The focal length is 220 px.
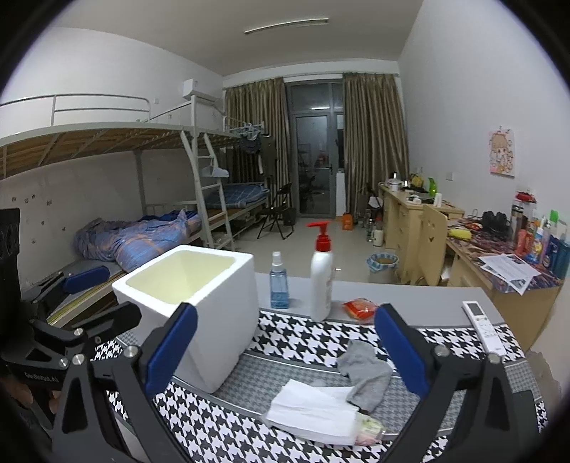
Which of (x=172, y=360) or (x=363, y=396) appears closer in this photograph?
(x=172, y=360)

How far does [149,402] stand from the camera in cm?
4.5

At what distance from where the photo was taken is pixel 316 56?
9.274 ft

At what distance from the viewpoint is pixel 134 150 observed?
80.47 inches

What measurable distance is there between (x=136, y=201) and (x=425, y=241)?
2.929 m

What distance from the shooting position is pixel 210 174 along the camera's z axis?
2.085 m

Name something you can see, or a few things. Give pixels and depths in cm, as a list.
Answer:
- houndstooth cloth (303, 342): 37.2 cm
- counter (409, 299): 45.8 cm

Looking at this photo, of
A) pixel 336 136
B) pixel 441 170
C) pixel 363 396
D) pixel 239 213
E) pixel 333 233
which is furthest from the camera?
pixel 336 136

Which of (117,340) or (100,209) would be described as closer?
(117,340)

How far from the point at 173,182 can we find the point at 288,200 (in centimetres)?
195.0

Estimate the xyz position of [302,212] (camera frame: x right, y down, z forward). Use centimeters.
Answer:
(33.3, -59.5, 422.8)

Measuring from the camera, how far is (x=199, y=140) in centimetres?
218.3

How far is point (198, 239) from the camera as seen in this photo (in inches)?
93.60

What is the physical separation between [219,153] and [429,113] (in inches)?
141.05

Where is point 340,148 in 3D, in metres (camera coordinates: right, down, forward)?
(0.991, -1.697, 3.609)

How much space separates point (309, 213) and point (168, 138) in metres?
2.919

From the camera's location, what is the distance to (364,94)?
9.719ft

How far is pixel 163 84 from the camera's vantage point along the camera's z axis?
2165 millimetres
